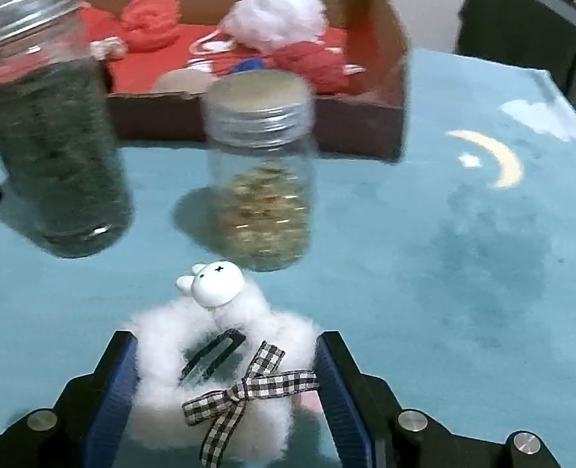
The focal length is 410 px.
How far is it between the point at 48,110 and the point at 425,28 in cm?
130.6

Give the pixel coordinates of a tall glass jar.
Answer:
(43, 127)

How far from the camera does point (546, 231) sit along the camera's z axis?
0.20m

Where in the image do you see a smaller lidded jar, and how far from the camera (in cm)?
(261, 173), 14.9 cm

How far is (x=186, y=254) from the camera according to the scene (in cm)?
18.9

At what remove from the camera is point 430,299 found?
0.568 feet

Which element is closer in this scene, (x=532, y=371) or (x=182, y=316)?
(x=182, y=316)

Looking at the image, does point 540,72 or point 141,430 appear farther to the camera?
point 540,72

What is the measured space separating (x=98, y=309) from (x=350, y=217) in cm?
13.1

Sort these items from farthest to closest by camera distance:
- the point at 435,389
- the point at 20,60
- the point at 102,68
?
the point at 102,68
the point at 435,389
the point at 20,60

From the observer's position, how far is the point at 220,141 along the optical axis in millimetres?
146

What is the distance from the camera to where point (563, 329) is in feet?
0.52

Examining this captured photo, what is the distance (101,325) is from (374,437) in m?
0.13

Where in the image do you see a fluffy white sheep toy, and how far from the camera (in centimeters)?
[221,371], 10.7 centimeters

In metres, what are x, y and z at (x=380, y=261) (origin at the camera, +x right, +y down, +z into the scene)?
(0.044, 0.013, 0.188)

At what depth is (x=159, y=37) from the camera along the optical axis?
1.161 ft

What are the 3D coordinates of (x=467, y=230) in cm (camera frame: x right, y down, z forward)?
(9.7, -0.2, 20.4)

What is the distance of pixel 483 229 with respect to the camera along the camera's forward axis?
0.673 ft

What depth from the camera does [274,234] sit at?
171 mm

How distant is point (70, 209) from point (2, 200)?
96mm
